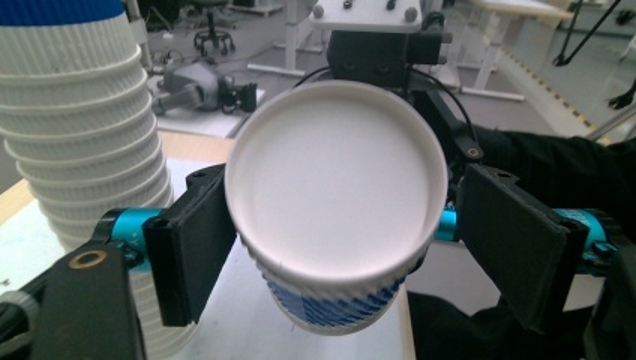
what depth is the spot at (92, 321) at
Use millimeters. It's 49 millimeters away.
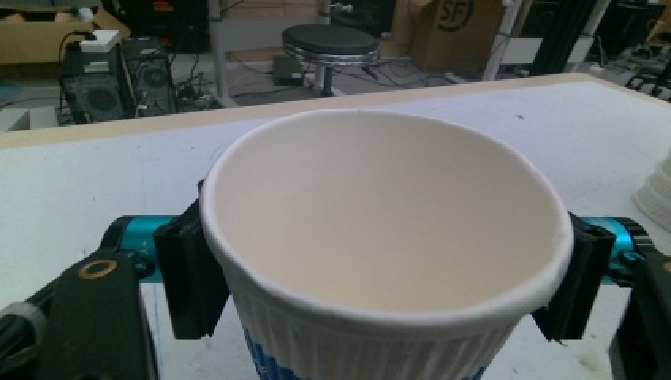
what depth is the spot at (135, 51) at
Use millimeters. It's 1358 millimeters away.
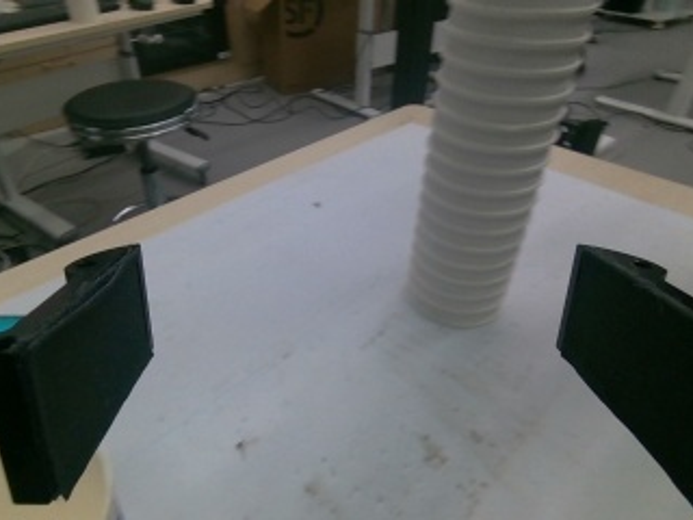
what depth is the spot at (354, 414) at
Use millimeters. It's 304 millimeters away.
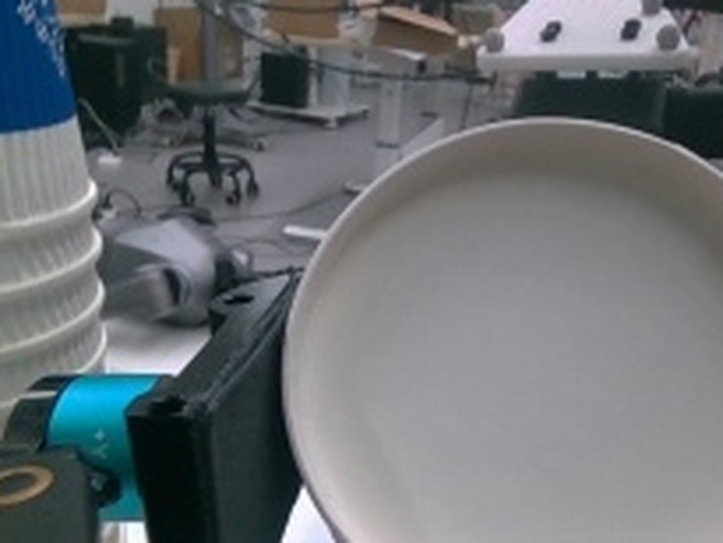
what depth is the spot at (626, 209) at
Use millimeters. It's 86 millimeters away.
